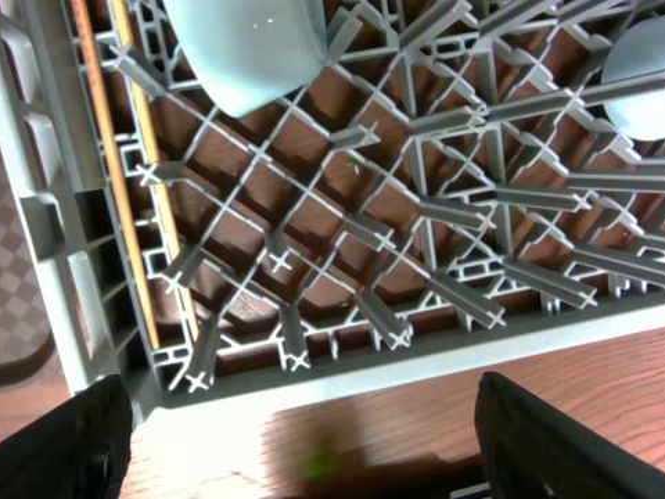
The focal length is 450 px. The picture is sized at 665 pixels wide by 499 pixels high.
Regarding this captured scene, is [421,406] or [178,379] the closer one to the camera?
[178,379]

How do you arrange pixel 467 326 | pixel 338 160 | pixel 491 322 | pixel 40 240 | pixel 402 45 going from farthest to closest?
pixel 467 326 → pixel 338 160 → pixel 402 45 → pixel 491 322 → pixel 40 240

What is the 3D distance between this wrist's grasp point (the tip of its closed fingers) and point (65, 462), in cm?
4.3

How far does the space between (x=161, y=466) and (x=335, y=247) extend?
0.691ft

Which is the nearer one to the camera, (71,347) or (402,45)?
(71,347)

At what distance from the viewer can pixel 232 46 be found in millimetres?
178

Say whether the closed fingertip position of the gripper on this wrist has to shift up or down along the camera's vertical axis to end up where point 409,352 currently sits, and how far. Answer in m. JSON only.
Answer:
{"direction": "down", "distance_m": 0.038}

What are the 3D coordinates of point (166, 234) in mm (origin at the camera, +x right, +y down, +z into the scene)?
(-104, -9, 274)

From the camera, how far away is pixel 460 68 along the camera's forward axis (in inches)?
11.45

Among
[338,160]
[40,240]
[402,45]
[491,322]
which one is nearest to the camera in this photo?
[40,240]

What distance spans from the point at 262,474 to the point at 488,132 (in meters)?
0.298

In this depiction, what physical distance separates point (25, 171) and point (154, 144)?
0.288 feet

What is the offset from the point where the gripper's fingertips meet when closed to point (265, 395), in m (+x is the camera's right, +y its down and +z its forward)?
(-0.037, 0.063, 0.204)

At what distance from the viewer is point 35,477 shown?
0.059 meters

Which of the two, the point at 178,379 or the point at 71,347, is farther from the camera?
the point at 178,379

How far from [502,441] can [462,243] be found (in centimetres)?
24.8

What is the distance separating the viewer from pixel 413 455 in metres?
0.359

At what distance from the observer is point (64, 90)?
0.778ft

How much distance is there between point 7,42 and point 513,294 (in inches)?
13.62

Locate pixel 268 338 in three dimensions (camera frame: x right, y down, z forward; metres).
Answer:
(-0.045, 0.061, 0.307)

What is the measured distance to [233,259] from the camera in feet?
1.004

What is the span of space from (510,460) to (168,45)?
0.916ft

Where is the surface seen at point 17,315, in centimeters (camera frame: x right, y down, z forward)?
(-21.4, 4.5, 28.5)

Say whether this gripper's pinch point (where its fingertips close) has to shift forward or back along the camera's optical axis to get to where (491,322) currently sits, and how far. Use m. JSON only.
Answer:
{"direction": "forward", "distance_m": 0.149}

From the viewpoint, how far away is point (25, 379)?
0.281 meters

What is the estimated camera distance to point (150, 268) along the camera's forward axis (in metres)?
0.282

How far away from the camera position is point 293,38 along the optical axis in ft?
0.613
